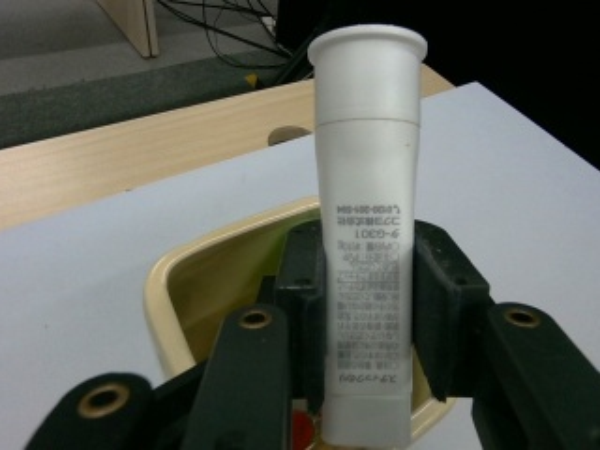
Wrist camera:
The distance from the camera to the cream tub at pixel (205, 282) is 0.143m.
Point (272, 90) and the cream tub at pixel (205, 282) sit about 0.327m from each other.
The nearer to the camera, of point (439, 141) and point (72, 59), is point (439, 141).
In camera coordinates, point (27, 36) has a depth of 1.552m.
